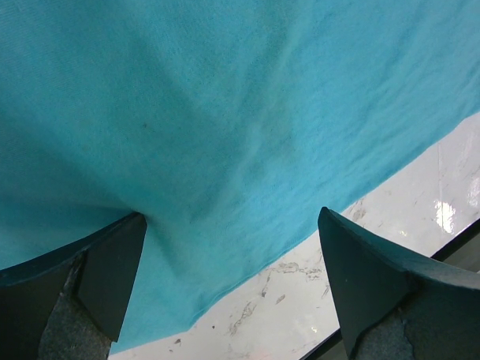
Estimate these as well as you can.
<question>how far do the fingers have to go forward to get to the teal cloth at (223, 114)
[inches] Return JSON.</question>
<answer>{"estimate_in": 1.2}</answer>
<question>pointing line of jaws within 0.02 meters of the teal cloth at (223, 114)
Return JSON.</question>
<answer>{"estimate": false}</answer>
